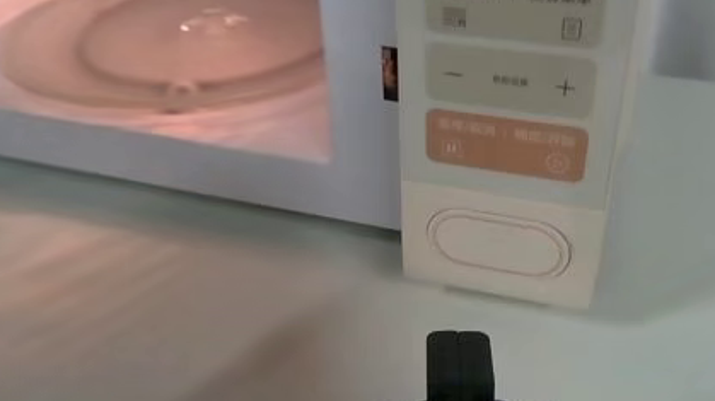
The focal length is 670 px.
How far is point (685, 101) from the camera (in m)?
0.454
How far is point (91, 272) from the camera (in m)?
0.314
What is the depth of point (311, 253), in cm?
32.5
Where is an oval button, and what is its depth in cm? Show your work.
Position in the image: (490, 241)
Opposite edges: (428, 231), (571, 255)
Size in the image = sqrt((571 - 428)^2 + (255 - 231)^2) = 145 px
Real size ≈ 5.8 cm
Depth = focal length * real size / size in the image = 670 * 5.8 / 145 = 26.8 cm
